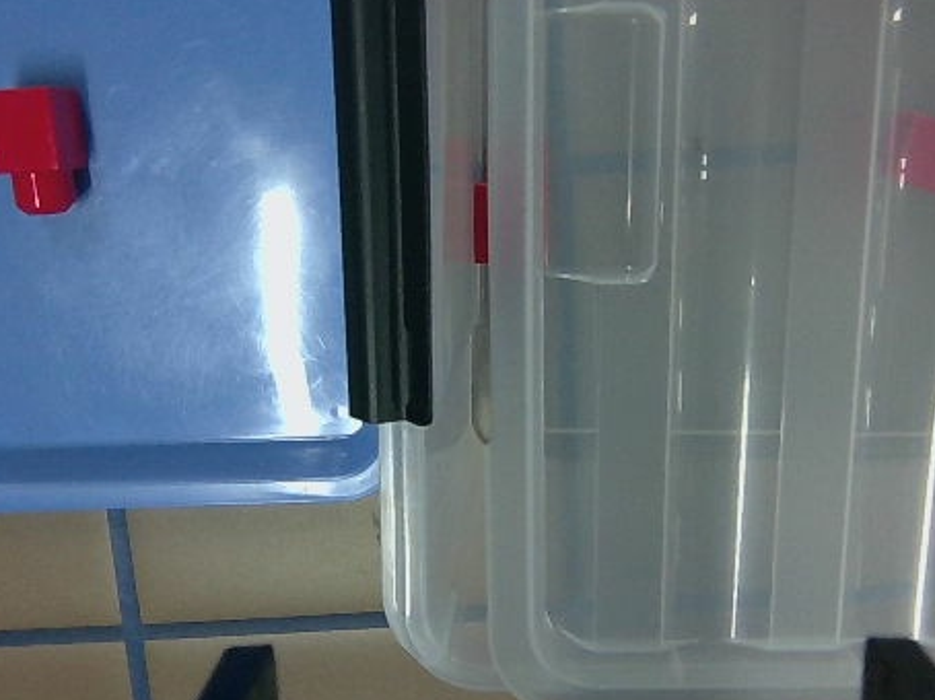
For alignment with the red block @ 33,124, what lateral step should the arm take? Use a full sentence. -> The side-to-side move that centers the gripper on the red block @ 33,124 is 21.9 cm left.
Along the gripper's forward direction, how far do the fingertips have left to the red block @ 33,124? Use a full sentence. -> Along where the gripper points, the separation between its tips and the red block @ 33,124 is 28.4 cm.
